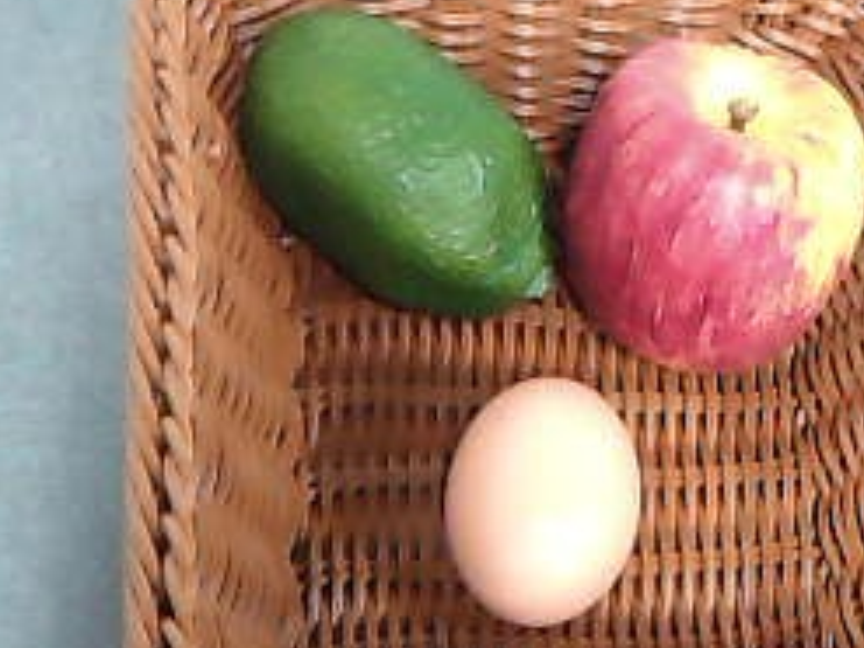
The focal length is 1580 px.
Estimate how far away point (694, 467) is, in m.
0.399
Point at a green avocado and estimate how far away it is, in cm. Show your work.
Pixel: (397, 159)
Edge pixels: (253, 51), (548, 288)
Size in pixels = √((548 − 253)² + (288 − 51)²) = 378 px
Actual size ≈ 8.7 cm
Distance = focal length × actual size ÷ size in pixels = 1580 × 8.7 ÷ 378 = 36.4 cm
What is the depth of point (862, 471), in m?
0.390
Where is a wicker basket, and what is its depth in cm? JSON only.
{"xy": [208, 544], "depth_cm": 31.6}
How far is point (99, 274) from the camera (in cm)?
40.0
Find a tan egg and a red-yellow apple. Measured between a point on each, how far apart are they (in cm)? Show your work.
Tan egg: pixel (543, 495), depth ≈ 34.3 cm
Red-yellow apple: pixel (715, 201), depth ≈ 35.0 cm
Difference across the image ≈ 7.5 cm
Depth difference = 35.0 − 34.3 = 0.7 cm
Straight-line distance = √(difference across the image² + depth difference²) = √(7.5² + 0.7²) = 7.5 cm
